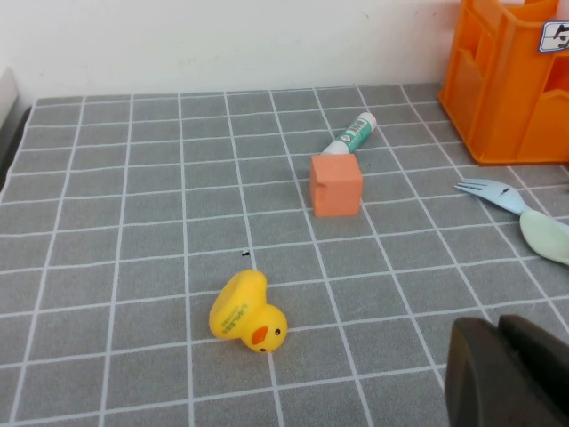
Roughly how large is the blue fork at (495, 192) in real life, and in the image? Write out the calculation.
True size ≈ 5.9 cm
Endpoints: (465, 179), (529, 207)
Size in pixels = √((529 - 465)² + (207 - 179)²) = 70 px
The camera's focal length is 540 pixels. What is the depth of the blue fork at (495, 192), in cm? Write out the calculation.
Depth = focal length · true size / size in pixels = 540 · 5.9 / 70 = 45.5 cm
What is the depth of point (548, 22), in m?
0.407
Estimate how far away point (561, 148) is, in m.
0.490
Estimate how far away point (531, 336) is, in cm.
10.0
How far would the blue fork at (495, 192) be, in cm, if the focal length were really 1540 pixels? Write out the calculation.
Depth = focal length · true size / size in pixels = 1540 · 5.9 / 70 = 129.8 cm
